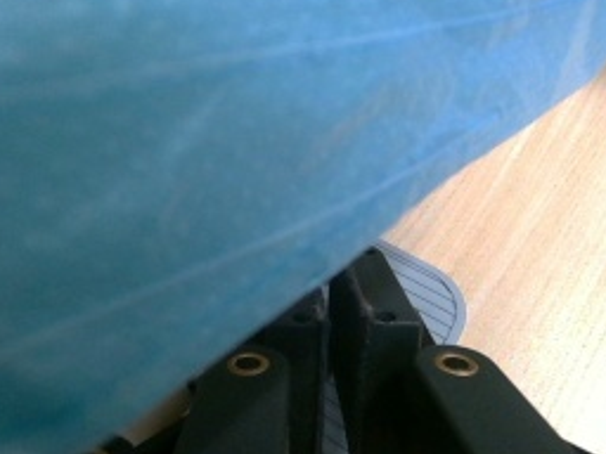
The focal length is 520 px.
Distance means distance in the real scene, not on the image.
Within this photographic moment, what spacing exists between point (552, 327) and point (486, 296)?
0.053 feet

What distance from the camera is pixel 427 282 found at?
5.09 inches

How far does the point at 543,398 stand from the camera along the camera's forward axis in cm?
11.2

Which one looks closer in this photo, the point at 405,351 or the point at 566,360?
the point at 405,351

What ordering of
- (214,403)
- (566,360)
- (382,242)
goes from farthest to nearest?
(382,242)
(566,360)
(214,403)

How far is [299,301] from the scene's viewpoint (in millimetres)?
82

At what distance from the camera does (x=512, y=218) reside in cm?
14.4

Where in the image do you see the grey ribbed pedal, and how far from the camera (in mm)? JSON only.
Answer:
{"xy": [429, 294], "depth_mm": 127}

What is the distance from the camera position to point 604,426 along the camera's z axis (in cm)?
10.8

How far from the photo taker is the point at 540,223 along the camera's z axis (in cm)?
14.3

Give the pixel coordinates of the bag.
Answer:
[129,143]

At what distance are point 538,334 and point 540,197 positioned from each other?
1.75 inches

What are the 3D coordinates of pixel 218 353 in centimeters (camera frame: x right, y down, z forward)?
(-1.2, 1.8, 7.1)

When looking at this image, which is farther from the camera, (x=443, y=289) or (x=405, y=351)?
(x=443, y=289)

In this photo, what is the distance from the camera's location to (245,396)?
6.2 centimetres

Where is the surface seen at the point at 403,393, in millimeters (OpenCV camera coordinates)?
(14, 24, 72)

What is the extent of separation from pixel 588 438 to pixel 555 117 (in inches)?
4.10

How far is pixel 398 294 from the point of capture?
0.08 m
